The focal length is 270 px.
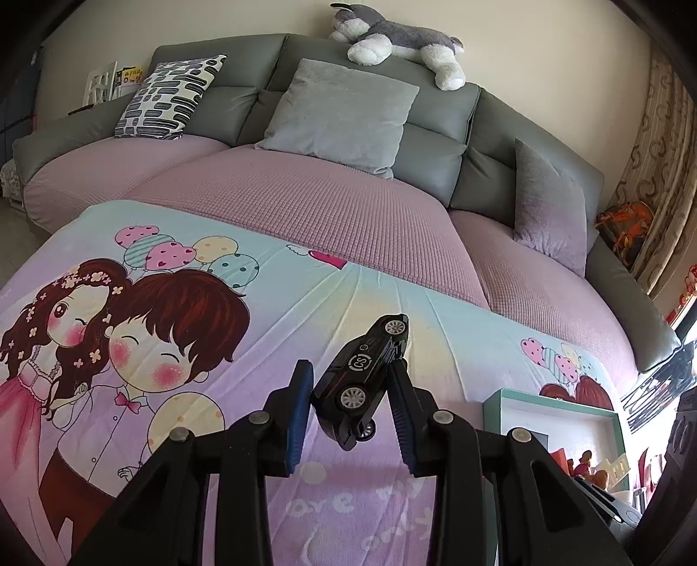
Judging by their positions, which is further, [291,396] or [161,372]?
[161,372]

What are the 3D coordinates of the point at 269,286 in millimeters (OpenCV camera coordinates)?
(-83, -14, 277)

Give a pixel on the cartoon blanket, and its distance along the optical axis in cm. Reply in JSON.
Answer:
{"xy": [174, 348], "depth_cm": 19.3}

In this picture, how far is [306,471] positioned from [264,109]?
1016 millimetres

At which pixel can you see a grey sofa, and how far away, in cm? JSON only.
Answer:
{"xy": [435, 144], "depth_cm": 76.2}

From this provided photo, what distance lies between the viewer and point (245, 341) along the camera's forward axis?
0.726 ft

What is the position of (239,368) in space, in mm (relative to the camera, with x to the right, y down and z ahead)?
(-88, 56, 202)

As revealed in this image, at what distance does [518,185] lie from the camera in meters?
0.703

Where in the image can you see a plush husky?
(391, 40)

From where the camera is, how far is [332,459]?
0.174 m

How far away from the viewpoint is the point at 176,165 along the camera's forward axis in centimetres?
52.9

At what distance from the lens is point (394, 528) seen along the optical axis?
5.59 inches

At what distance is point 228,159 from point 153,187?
0.216 m

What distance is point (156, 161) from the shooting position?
1.663 ft

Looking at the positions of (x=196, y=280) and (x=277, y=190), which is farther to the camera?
(x=277, y=190)

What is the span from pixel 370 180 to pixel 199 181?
413 millimetres

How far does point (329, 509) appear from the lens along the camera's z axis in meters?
0.145

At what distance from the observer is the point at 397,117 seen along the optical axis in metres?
0.660

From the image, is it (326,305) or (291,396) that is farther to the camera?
(326,305)

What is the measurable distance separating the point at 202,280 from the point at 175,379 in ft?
0.380

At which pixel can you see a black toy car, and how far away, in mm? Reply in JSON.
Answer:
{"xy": [361, 378], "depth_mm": 108}
